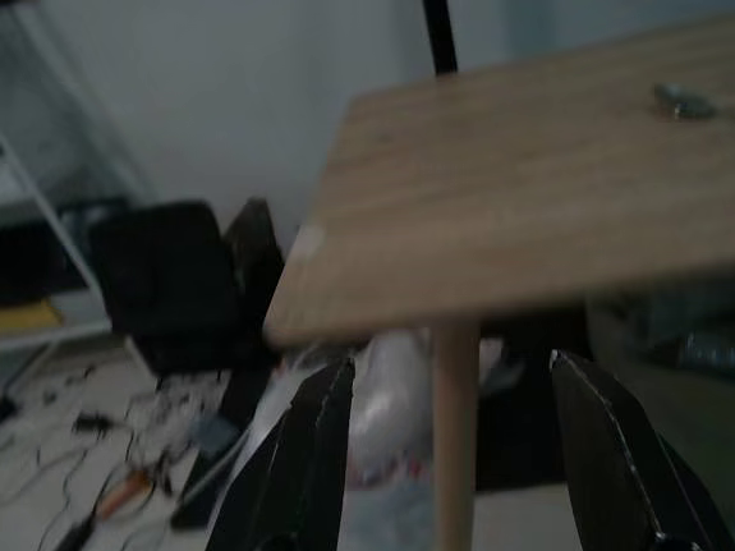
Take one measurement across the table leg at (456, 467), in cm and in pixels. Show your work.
Real size ≈ 4.2 cm
Endpoints: (435, 467), (474, 467)
Size in the image = 474 - 435 = 39 px
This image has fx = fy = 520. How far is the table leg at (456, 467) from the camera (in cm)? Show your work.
Distance = focal length · real size / size in the image = 520 · 4.2 / 39 = 56.0 cm
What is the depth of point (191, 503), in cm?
105.6
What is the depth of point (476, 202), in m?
0.427
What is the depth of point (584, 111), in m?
0.549
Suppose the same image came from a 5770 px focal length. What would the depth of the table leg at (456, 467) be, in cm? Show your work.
Distance = focal length · real size / size in the image = 5770 · 4.2 / 39 = 621.4 cm
